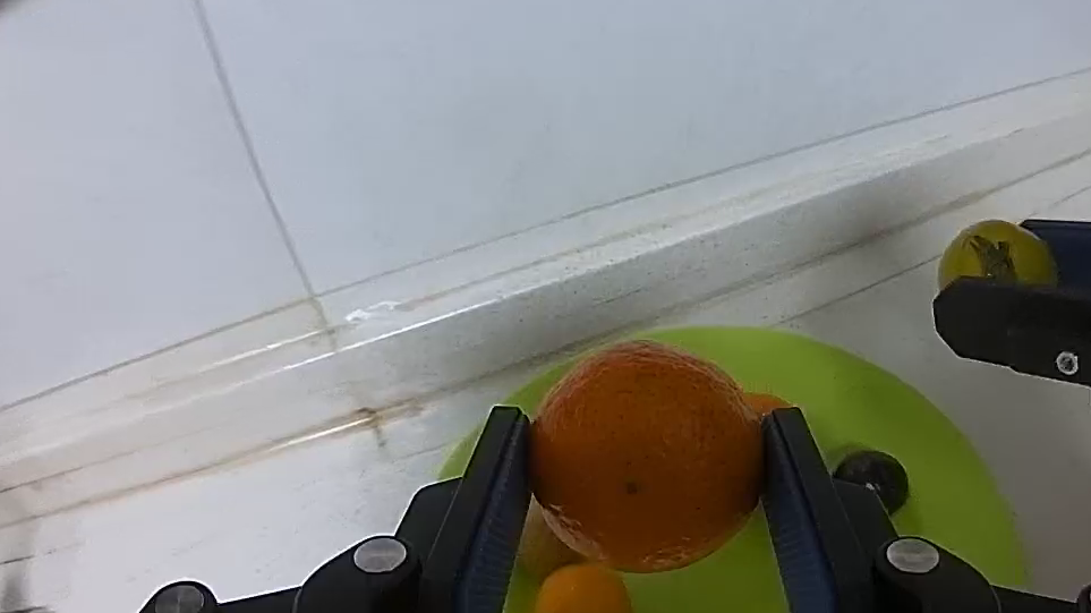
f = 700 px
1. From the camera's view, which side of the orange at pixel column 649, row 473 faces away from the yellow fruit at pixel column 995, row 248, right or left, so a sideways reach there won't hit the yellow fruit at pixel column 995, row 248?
Left.
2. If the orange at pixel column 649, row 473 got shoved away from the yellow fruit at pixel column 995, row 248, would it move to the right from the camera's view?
No.
